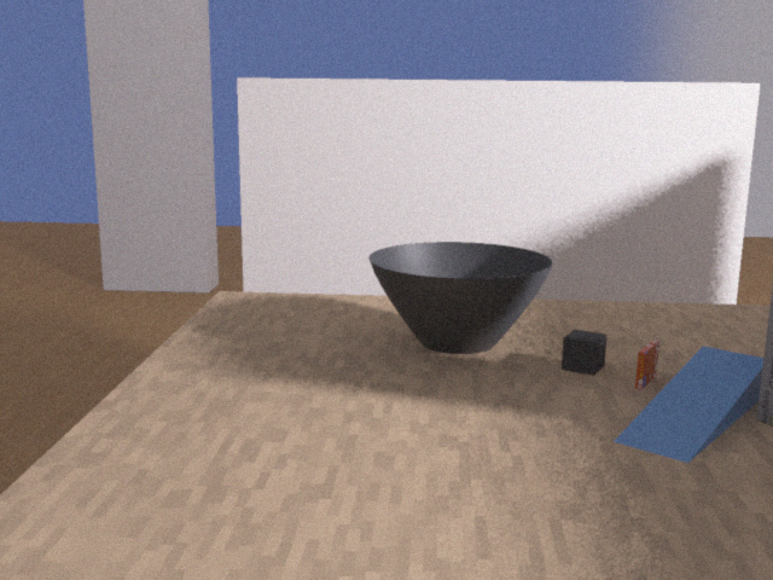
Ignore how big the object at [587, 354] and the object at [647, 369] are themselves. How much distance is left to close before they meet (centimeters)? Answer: 4.8
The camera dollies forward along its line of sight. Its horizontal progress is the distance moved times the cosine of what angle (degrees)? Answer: 14
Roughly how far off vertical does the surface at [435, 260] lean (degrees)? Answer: 27
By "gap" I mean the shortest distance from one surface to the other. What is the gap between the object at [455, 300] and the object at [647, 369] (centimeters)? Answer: 13.2
